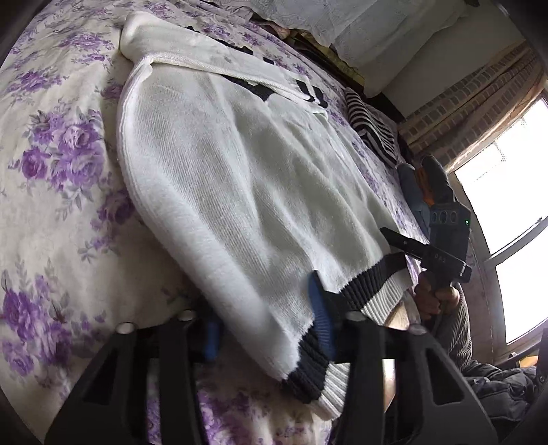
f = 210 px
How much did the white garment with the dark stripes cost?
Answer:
Can't tell from the photo.
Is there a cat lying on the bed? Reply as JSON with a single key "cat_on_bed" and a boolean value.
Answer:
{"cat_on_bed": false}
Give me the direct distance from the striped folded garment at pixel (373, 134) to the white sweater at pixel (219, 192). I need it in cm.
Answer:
51.0cm
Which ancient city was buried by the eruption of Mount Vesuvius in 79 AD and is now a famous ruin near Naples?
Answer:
Pompeii was buried by the eruption of Mount Vesuvius in 79 AD.
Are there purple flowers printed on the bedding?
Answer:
Yes, there are.
